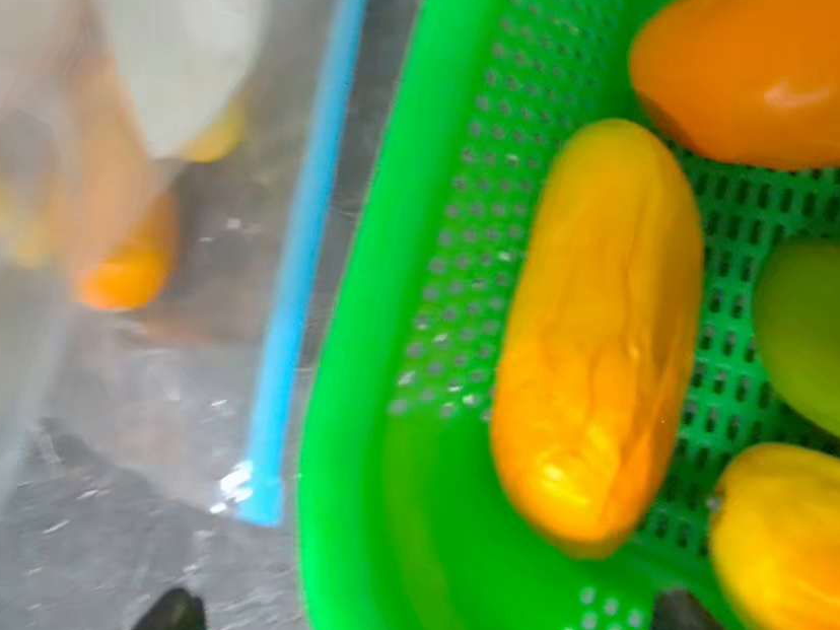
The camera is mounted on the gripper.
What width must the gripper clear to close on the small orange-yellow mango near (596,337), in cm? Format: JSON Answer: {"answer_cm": 5.5}
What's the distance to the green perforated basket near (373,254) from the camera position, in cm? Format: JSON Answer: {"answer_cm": 17.5}
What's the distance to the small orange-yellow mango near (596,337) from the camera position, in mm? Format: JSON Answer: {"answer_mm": 189}
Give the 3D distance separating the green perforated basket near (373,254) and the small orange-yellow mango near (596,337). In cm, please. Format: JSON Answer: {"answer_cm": 6.6}
